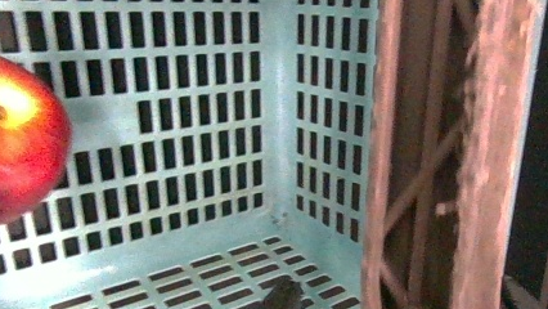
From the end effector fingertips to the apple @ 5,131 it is 19.7 centimetres.
